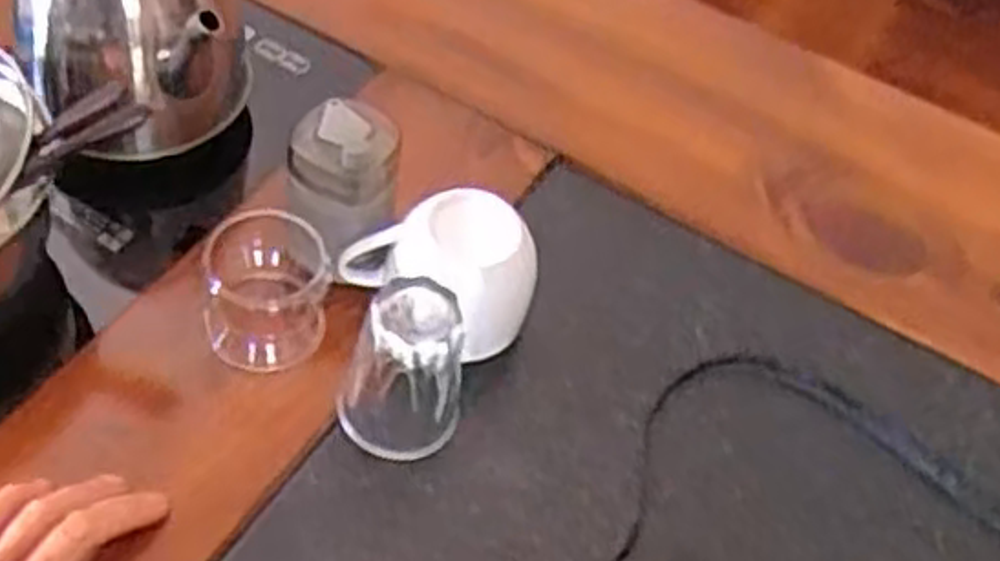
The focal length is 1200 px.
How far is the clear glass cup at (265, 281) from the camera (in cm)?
61.7
